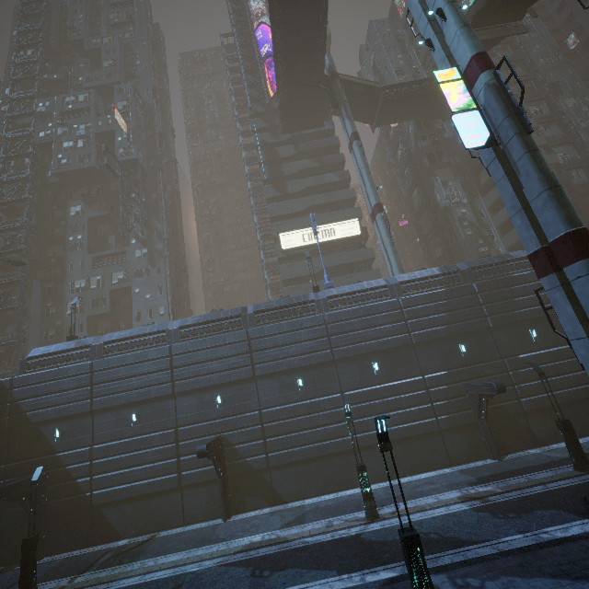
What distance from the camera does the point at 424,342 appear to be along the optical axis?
22.1 meters

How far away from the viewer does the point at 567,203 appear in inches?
420

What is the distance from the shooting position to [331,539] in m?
13.8

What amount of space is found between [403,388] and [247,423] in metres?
11.4

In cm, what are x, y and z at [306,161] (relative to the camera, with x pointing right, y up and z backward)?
(161, 1864, -4128)

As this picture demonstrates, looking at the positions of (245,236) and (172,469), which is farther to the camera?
(245,236)

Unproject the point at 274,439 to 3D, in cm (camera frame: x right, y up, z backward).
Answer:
(-136, -1000, -2031)

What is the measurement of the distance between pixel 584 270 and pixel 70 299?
49228 mm

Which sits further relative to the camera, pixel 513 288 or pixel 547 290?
pixel 513 288

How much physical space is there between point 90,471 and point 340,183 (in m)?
39.9

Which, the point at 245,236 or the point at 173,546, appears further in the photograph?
the point at 245,236

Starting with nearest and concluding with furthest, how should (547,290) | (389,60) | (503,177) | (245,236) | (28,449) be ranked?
(547,290), (503,177), (28,449), (389,60), (245,236)

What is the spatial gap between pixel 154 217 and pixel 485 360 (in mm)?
43114

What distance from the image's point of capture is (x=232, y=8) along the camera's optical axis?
51.4m

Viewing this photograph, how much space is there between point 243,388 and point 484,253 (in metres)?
32.6

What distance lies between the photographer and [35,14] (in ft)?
174

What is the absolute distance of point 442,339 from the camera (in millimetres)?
22172

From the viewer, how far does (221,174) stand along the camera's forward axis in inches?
2928

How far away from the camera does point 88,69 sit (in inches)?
2041

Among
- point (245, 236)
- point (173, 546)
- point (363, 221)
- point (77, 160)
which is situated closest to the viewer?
point (173, 546)

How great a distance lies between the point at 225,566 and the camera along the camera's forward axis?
13.4 meters

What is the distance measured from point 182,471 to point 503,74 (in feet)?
203

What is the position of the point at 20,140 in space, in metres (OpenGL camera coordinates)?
(-41.81, 23.54, -44.97)
